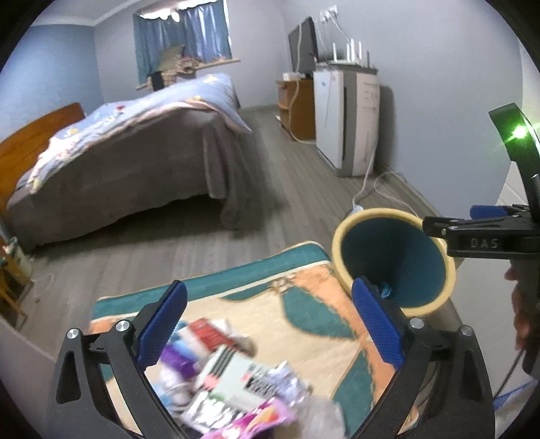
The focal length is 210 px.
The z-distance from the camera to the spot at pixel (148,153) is 656 mm.
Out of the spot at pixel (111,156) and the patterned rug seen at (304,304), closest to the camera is the patterned rug seen at (304,304).
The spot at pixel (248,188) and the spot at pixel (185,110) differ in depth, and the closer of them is the spot at pixel (185,110).
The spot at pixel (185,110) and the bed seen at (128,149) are 276 mm apart.
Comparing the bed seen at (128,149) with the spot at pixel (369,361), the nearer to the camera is the spot at pixel (369,361).
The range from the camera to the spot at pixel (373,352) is 227 mm.
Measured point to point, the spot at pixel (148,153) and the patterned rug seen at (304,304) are 730 mm apart.
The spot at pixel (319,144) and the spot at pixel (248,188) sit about 638 mm from each other.
